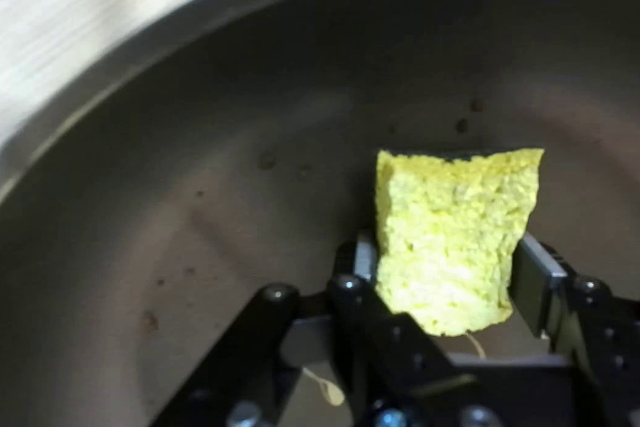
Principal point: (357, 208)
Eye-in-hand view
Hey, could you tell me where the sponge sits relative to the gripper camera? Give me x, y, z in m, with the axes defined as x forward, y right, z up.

(0.137, 0.031, 0.001)

